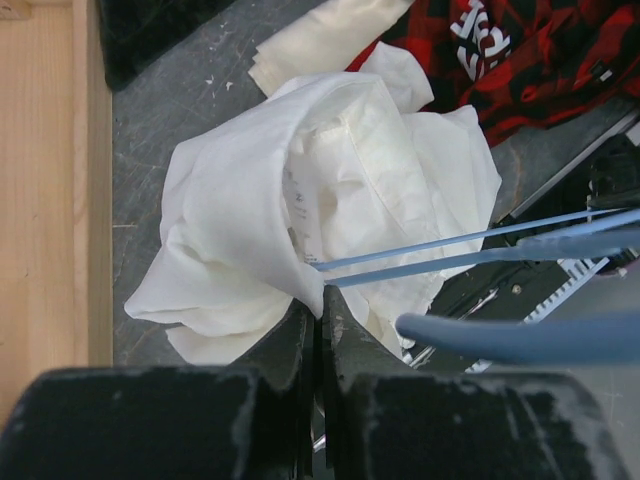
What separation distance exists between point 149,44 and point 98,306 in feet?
1.059

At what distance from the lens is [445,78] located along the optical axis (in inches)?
18.34

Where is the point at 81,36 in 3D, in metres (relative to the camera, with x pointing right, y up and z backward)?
(-0.275, 0.228, -0.434)

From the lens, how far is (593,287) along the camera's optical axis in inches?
19.30

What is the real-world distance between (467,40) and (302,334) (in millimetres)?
423

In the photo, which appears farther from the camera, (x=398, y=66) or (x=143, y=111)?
(x=143, y=111)

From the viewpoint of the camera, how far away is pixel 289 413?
4.9 cm

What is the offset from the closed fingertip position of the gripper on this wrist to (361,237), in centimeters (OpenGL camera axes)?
(2.4, 2.0, -8.8)

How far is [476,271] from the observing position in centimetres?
48.6

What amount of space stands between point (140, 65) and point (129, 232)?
8.15 inches

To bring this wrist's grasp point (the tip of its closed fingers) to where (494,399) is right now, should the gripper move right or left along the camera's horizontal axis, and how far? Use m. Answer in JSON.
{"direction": "right", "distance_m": 0.016}

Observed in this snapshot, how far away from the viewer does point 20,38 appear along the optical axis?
1.571 ft

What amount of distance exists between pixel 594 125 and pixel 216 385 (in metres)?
0.598

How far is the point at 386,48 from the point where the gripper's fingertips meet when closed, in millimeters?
348

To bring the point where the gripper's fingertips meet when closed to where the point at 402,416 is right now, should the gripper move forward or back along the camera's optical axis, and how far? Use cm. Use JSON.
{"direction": "back", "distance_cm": 11.8}

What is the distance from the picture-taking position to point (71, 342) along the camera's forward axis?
18.77 inches

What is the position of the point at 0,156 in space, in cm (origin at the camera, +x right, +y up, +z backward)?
(-40.3, 10.3, -47.8)

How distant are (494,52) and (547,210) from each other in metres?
0.206

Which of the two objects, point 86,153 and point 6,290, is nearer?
point 86,153

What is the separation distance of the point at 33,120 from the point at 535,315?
0.672m

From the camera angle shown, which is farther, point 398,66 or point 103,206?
point 103,206

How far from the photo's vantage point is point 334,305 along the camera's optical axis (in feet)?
0.377

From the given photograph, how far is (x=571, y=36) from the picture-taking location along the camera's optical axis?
425 mm

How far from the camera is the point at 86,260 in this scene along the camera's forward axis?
1.420 ft

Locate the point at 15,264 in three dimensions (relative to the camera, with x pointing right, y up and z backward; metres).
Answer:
(-0.384, -0.031, -0.477)
